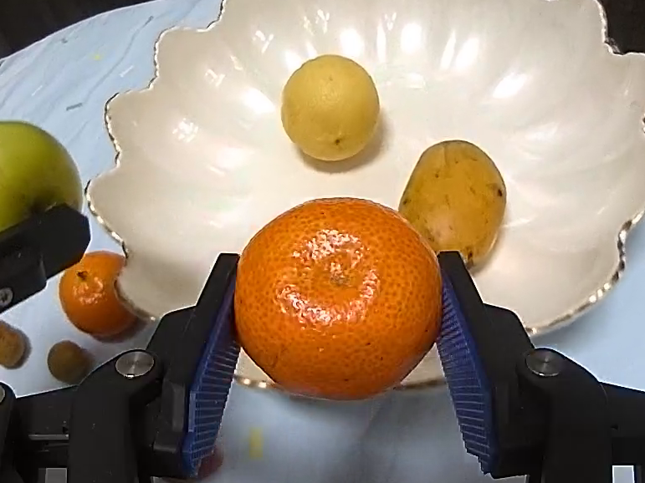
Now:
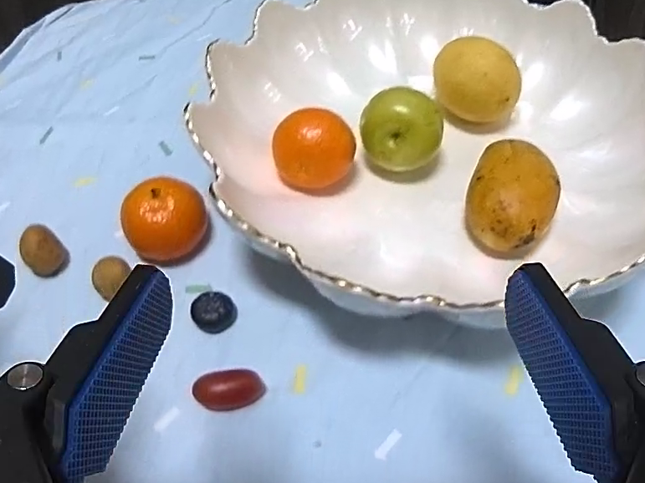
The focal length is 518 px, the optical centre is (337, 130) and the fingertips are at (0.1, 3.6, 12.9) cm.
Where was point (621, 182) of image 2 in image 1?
[579, 166]
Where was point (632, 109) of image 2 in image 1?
[582, 77]
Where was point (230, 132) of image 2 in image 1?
[143, 191]
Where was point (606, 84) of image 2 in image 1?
[550, 51]
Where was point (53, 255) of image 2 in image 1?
[12, 347]
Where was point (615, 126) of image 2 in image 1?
[566, 98]
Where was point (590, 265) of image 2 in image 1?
[548, 283]
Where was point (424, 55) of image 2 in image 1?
[344, 51]
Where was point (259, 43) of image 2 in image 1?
[164, 81]
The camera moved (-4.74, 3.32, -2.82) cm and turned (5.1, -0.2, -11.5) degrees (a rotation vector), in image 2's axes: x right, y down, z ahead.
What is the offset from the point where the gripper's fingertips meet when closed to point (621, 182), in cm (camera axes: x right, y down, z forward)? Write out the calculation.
In image 1: (579, 166)
Lens distortion: noticeable, but triangulation still works here
Without the rotation = (579, 166) rotated by (-5.1, 0.2, 11.5) degrees = (568, 261)
Disparity in y = 261 - 182 = 79 px
Pixels from centre = 261 - 130 = 131 px
Depth = (focal length * move down - pixels from centre * move ahead) / disparity = (518 * 3.32 - 131 * (-2.82)) / 79 = (1719.76 - (-369.42)) / 79 = 2089.18 / 79 = 26.4 cm
Right of the camera ~ 16.2 cm
Down from the camera ~ 3.0 cm
From the fingertips = (right, down, depth) - fingertips = (16.2, 3.0, 26.4) - (0.1, 3.6, 12.9) = (16.1, -0.6, 13.5) cm
Would the fingertips close on that exact spot? no
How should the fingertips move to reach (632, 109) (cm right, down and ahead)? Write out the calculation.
In image 1: (582, 77)
Lens distortion: noticeable, but triangulation still works here
Without the rotation = (582, 77) rotated by (-5.1, 0.2, 11.5) degrees = (585, 173)
Disparity in y = 173 - 109 = 64 px
Pixels from centre = 173 - 130 = 43 px
Depth = (focal length * move down - pixels from centre * move ahead) / disparity = (518 * 3.32 - 43 * (-2.82)) / 64 = (1719.76 - (-121.26)) / 64 = 1841.02 / 64 = 28.8 cm
Right of the camera ~ 18.5 cm
Down from the camera ~ -1.3 cm
From the fingertips = (right, down, depth) - fingertips = (18.5, -1.3, 28.8) - (0.1, 3.6, 12.9) = (18.4, -4.9, 15.9) cm
Would the fingertips close on that exact spot? no
